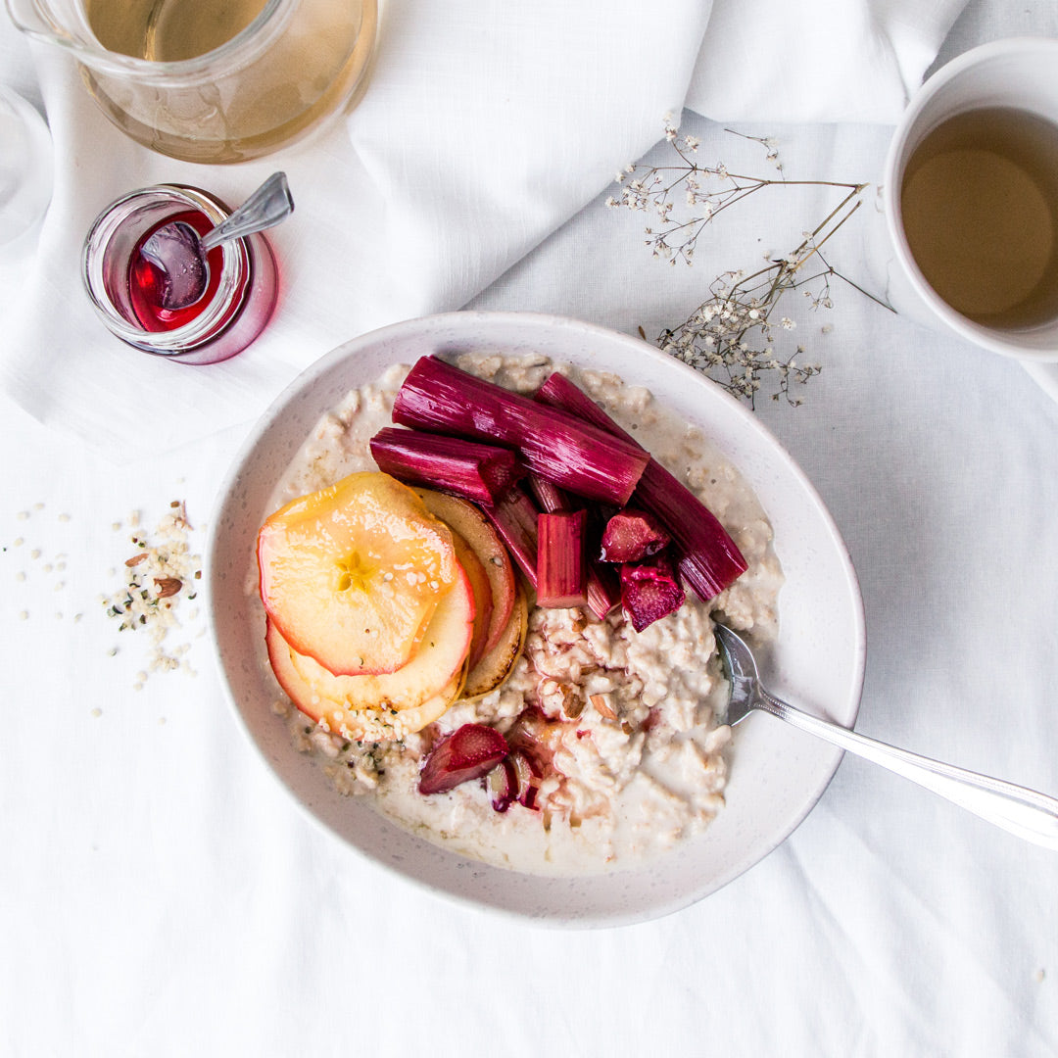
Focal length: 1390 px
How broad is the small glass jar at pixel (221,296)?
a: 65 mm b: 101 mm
a: 65 mm
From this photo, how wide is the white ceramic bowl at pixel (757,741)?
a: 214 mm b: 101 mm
a: 214 mm
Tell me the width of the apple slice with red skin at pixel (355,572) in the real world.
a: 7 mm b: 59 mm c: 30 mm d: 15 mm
b: 59 mm
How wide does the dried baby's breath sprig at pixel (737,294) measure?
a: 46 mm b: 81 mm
b: 81 mm
